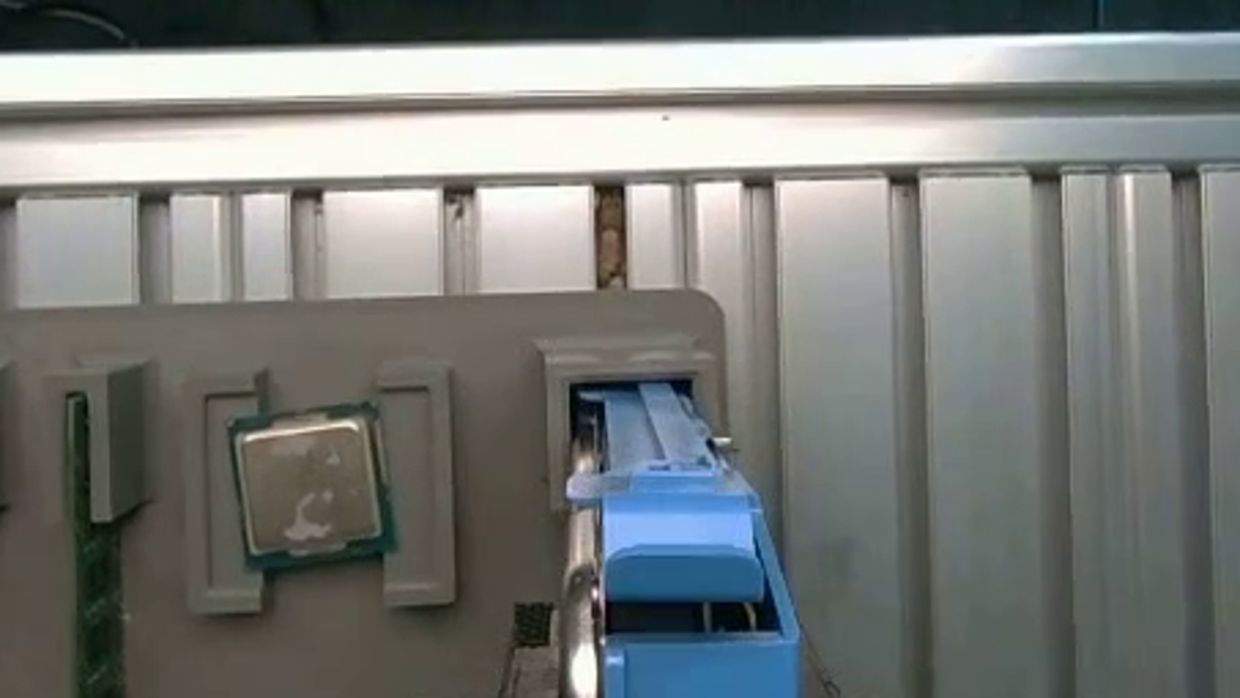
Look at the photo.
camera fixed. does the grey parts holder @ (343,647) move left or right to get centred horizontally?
right
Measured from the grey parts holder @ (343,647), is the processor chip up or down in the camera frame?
up
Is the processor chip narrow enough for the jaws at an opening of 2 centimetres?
no
